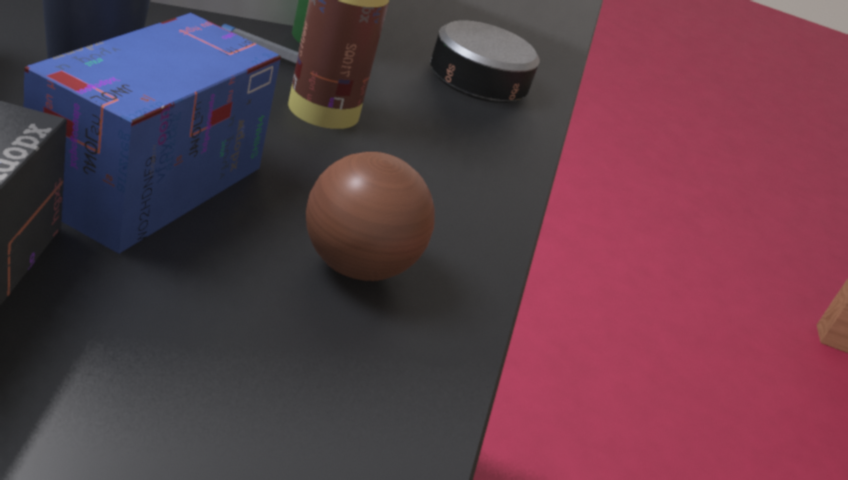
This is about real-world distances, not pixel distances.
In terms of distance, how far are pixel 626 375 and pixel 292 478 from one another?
1.527 metres

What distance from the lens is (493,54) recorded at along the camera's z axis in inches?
27.39

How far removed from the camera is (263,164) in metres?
0.541

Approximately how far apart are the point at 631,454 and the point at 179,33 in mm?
1338

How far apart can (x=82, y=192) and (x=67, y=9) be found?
15.6 centimetres

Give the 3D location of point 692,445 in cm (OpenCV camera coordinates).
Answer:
(50.6, 38.7, 167.9)

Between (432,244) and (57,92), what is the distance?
217mm

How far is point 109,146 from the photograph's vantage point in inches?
16.09

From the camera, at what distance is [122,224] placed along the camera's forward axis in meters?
0.428

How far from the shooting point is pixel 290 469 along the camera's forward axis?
35.8cm

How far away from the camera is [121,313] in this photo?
1.327 ft

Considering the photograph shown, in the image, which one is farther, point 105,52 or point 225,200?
point 225,200

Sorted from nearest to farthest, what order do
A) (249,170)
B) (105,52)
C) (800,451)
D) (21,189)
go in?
(21,189) → (105,52) → (249,170) → (800,451)

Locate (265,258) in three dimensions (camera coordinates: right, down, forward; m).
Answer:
(-0.083, 0.010, 0.466)

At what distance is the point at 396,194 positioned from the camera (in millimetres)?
435

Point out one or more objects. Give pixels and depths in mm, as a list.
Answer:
- ball [370,216]: 430 mm
- can [484,61]: 685 mm

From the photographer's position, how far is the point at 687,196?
2556 mm

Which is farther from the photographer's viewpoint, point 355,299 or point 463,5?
point 463,5
